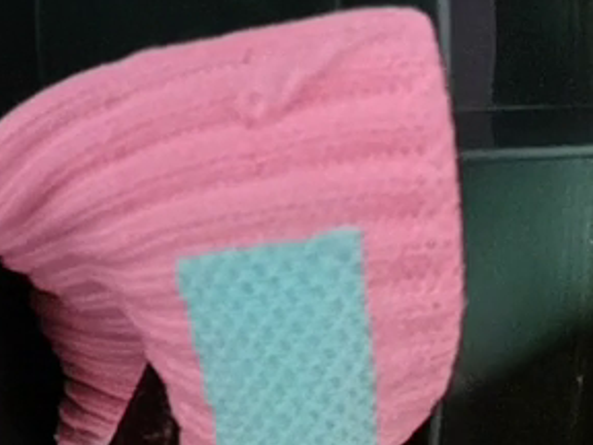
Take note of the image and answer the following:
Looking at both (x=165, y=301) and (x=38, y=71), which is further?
(x=38, y=71)

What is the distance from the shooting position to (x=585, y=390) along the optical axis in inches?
5.74

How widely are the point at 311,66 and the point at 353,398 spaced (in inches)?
1.07

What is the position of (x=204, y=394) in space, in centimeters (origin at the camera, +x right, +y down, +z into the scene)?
(-0.8, 1.5, 5.9)

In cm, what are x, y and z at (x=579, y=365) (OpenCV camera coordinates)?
(6.2, 3.3, 14.5)

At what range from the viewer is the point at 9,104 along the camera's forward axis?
0.11 m

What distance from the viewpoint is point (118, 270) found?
62 mm

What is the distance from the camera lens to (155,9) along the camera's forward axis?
0.12m

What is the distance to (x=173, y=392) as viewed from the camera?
0.06 m

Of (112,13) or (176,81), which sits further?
(112,13)

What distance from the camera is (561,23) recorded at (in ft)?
0.43

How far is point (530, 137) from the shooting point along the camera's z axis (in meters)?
0.08

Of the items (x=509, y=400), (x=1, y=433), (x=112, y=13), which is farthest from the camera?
(x=509, y=400)

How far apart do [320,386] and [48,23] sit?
9.7cm

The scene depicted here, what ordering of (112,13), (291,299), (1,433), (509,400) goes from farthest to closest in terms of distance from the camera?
(509,400), (112,13), (1,433), (291,299)

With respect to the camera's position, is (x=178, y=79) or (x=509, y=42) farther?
(x=509, y=42)

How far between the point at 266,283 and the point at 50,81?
8.9cm

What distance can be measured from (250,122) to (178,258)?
0.041 ft

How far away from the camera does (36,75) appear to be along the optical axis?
12.5 centimetres

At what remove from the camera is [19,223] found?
0.07m

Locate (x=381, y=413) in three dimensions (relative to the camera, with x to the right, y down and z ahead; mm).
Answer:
(8, 18, 64)

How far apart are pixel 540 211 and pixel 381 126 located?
0.09m
